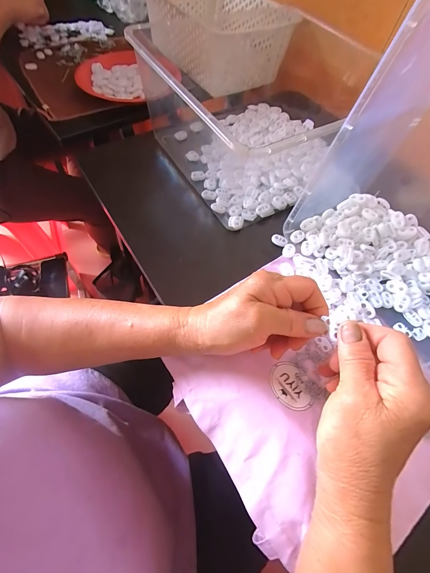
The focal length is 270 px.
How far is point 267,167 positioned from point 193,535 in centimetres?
51.6

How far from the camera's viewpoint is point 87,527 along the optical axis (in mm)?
203

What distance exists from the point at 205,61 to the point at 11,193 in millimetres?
561

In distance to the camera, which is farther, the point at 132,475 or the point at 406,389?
the point at 132,475

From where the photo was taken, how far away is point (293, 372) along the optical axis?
11.37 inches

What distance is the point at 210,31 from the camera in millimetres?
451

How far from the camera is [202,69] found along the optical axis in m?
0.52

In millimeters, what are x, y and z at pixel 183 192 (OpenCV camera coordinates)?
(-50, -146, 414)

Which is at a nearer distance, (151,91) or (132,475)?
(132,475)

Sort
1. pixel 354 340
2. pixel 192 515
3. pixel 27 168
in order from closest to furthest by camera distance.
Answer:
pixel 354 340
pixel 192 515
pixel 27 168

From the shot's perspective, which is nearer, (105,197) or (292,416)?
(292,416)

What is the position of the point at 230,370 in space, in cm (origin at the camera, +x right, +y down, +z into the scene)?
(1.5, 8.3, 27.5)

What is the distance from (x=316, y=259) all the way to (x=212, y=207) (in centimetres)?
15.9

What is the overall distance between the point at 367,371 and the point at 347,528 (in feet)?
0.32

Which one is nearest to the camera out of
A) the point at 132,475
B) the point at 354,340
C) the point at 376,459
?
the point at 376,459

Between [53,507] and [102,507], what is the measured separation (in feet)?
0.19

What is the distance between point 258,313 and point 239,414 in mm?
111

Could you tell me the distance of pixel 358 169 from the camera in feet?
1.14

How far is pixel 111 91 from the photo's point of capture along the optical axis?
49.2 centimetres

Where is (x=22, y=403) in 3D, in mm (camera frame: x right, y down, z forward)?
(-169, 103, 238)

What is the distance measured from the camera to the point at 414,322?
0.33 metres

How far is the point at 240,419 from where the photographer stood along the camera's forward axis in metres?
0.27

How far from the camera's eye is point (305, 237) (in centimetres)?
36.8
